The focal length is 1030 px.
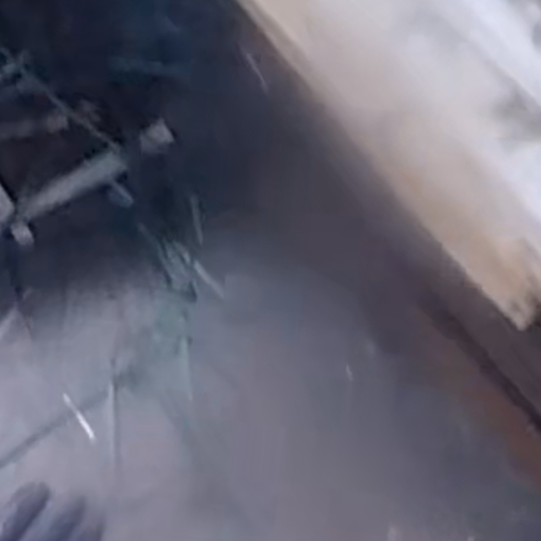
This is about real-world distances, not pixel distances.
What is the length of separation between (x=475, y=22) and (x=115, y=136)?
0.816 meters

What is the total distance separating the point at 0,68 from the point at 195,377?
0.590 meters

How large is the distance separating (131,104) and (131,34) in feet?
0.365

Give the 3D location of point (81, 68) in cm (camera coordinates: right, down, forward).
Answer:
(-29.6, -31.4, 162.7)

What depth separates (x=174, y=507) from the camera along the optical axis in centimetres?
137.4

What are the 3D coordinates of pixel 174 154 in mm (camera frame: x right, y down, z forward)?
(-147, -176, 1575)

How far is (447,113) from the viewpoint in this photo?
98.9 centimetres

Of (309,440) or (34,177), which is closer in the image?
(309,440)

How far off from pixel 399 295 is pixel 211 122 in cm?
40.1

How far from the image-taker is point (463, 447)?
139.8 centimetres

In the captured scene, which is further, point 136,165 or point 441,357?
point 136,165

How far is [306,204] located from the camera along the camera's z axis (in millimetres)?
1506

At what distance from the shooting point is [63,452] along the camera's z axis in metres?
1.406

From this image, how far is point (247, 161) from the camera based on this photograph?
154.9 cm

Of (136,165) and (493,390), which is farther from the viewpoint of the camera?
(136,165)

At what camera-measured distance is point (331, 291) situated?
1.470 meters

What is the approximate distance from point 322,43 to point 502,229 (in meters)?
0.274

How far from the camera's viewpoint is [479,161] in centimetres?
100.6

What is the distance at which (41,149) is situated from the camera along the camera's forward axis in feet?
5.179

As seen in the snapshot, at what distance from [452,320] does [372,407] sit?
0.166 metres

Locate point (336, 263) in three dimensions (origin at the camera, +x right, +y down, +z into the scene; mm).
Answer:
(95, -10, 1476)
